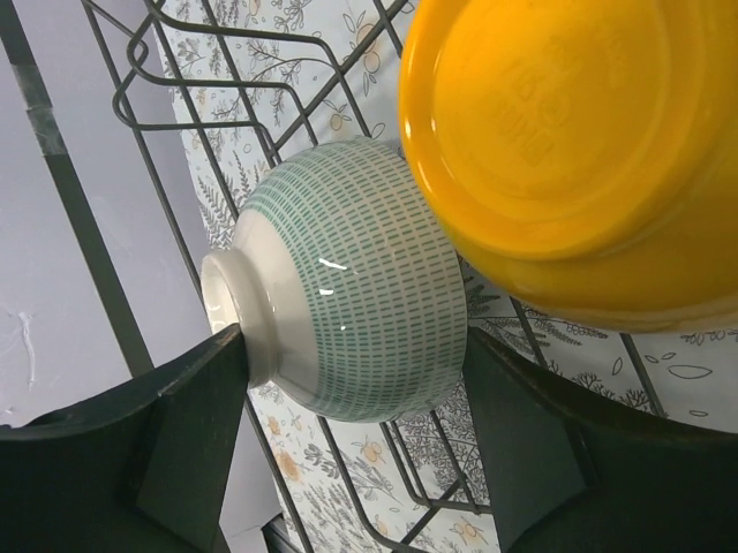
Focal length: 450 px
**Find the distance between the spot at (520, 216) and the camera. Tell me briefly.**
Estimated at 76 mm.

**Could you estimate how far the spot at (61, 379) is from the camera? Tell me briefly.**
It's 352 mm away.

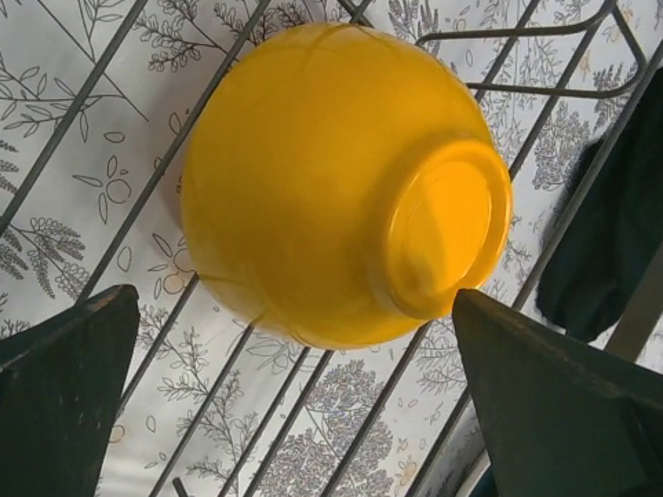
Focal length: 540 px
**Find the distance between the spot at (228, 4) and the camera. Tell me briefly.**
Estimated at 176 mm.

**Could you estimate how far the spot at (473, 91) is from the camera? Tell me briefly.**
It's 265 mm away.

